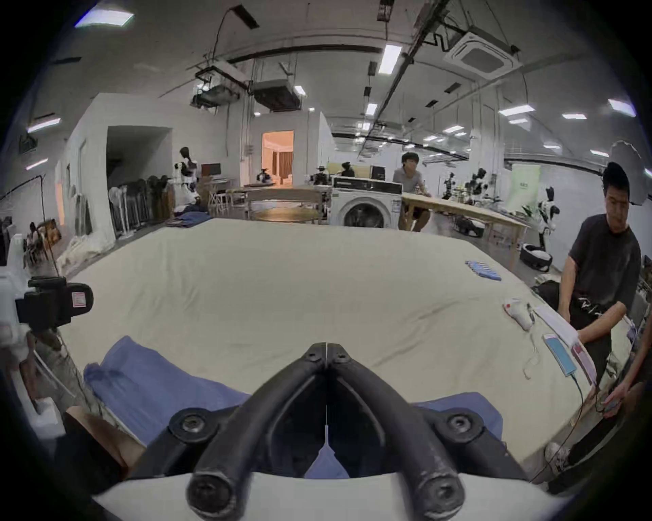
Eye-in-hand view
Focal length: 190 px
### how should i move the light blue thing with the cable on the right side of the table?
lift it gently and don't tug the cable

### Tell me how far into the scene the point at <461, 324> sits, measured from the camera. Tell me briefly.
Estimated at 1.2 ft.

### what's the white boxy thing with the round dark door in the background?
a front-loading washing machine

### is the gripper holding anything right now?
it looks like its closed fingers have a bit of blue cloth between or just under them.

